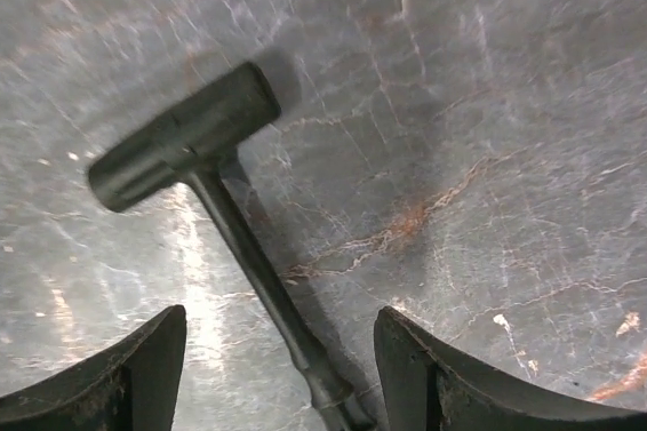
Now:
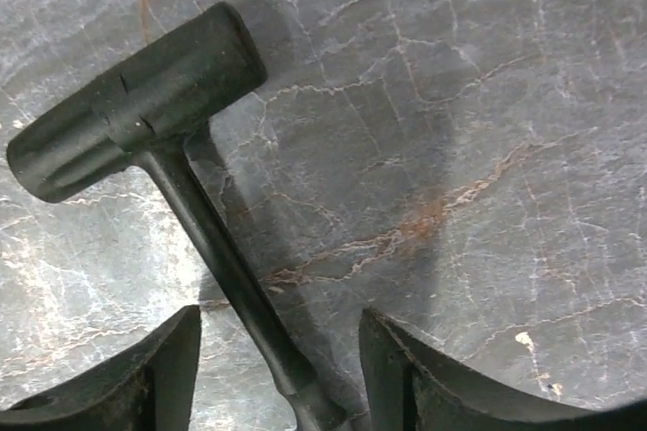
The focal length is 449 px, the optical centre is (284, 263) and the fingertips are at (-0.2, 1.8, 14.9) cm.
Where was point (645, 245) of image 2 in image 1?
[592, 237]
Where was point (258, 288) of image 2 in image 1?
[278, 281]
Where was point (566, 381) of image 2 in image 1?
[540, 357]
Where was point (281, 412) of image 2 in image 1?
[298, 391]
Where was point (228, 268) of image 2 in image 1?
[253, 265]
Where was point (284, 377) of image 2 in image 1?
[299, 354]
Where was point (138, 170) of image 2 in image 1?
[184, 187]
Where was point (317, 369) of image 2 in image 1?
[327, 351]
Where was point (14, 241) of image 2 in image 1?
[81, 248]
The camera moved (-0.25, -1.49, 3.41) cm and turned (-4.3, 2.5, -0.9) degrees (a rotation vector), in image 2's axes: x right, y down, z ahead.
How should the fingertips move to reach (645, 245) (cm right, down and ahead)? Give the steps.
Match in image 1: (592, 237)
Lens distortion: small
With the camera's turn undone = (592, 237) rotated by (4.3, -2.5, 0.9) degrees = (567, 209)
Parallax in x = 567 - 645 = -78 px
Pixels from centre = 567 - 284 = 283 px
Depth = (focal length * move right - pixels from centre * move ahead) / parallax = (449 * (-0.25) - 283 * 3.41) / (-78) = (-112.25 - 965.03) / (-78) = -1077.28 / (-78) = 13.8 cm
Right of the camera = (x - centre x) * depth / focal length = (645 - 284) * 13.8 / 449 = 11.1 cm
Down from the camera = (y - centre y) * depth / focal length = (245 - 263) * 13.8 / 449 = -0.6 cm
Offset = (right, down, depth) - fingertips = (11.1, -0.6, 13.8) - (-0.2, 1.8, 14.9) = (11.3, -2.4, -1.1) cm
Would closing now pinch that exact spot? no
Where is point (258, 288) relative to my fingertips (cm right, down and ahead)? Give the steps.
Match in image 1: (278, 281)
Lens distortion: small
With the camera's turn undone = (278, 281) rotated by (4.3, -2.5, 0.9) degrees = (258, 247)
Parallax in y = 247 - 288 = -41 px
Pixels from centre = 247 - 263 = -16 px
Depth = (focal length * move down - pixels from centre * move ahead) / parallax = (449 * (-1.49) - (-16) * 3.41) / (-41) = (-669.01 - (-54.56)) / (-41) = -614.45 / (-41) = 15.0 cm
Right of the camera = (x - centre x) * depth / focal length = (258 - 284) * 15.0 / 449 = -0.9 cm
Down from the camera = (y - centre y) * depth / focal length = (288 - 263) * 15.0 / 449 = 0.8 cm
Offset = (right, down, depth) - fingertips = (-0.9, 0.8, 15.0) - (-0.2, 1.8, 14.9) = (-0.7, -1.0, 0.1) cm
Would closing now pinch that exact spot? maybe
